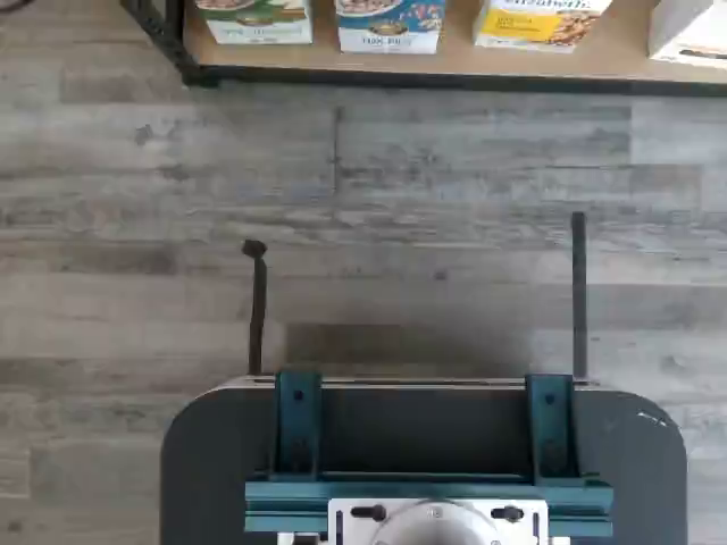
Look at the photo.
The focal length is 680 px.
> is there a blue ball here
no
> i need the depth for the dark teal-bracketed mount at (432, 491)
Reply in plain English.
Roughly 0.573 meters from the viewpoint.
